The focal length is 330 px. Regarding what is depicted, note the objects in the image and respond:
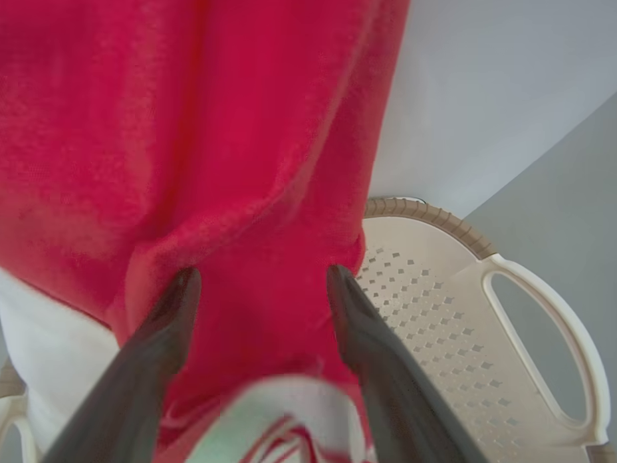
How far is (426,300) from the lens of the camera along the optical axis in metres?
0.226

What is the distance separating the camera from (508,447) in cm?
19.1

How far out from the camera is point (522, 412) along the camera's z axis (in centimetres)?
18.7

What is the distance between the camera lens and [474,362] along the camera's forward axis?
207 mm

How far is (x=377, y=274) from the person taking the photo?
24.2cm

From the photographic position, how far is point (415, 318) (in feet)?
0.770

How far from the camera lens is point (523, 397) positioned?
0.187 m

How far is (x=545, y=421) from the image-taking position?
0.586 ft

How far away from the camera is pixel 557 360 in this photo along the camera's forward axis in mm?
368
